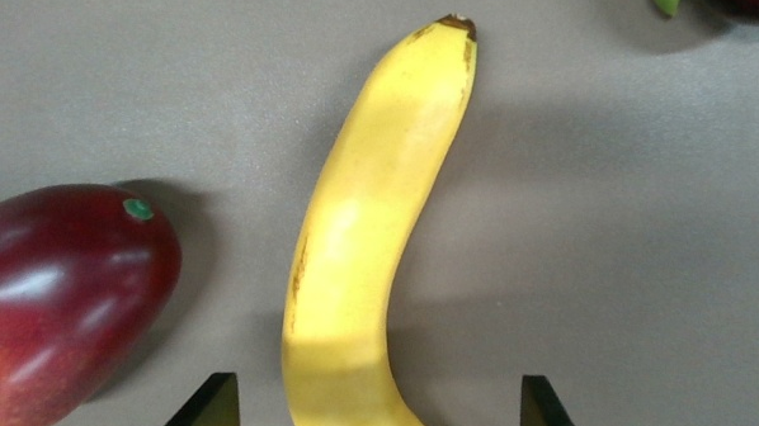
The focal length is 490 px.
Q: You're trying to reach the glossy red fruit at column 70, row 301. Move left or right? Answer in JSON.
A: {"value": "left"}
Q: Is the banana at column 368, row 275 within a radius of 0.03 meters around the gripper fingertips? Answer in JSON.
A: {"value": false}
